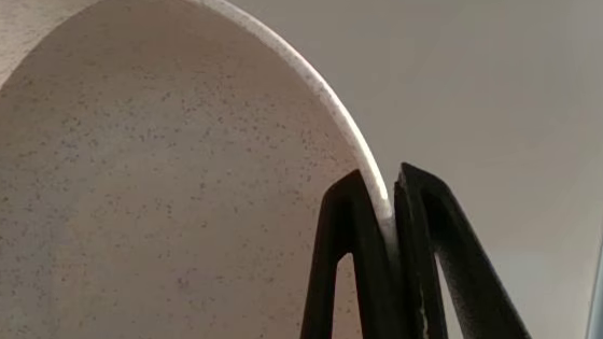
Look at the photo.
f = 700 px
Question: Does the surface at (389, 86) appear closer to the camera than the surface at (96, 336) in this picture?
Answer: no

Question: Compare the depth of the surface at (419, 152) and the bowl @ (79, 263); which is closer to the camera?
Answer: the bowl @ (79, 263)

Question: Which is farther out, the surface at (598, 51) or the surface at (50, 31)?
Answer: the surface at (598, 51)

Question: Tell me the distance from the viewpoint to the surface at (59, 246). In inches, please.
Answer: about 7.1 in

